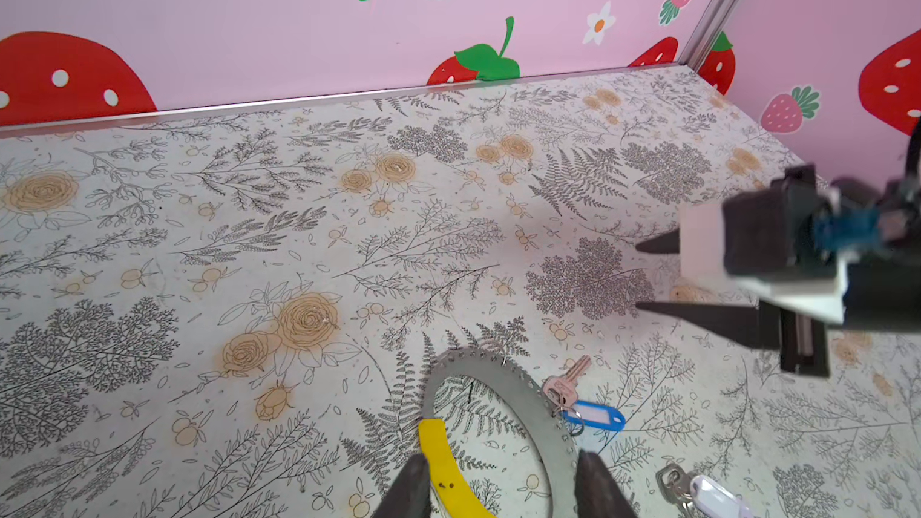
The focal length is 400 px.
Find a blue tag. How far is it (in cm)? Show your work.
Position in the image: (602, 416)
Endpoints: (566, 410), (625, 421)
Apparent size = sqrt((625 - 566)**2 + (421 - 410)**2) = 60 px
True size ~ 4.5 cm
Depth = focal length * true size / apparent size = 400 * 4.5 / 60 = 30.0 cm
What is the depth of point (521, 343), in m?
0.33
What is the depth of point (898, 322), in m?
0.19
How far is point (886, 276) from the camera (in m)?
0.19
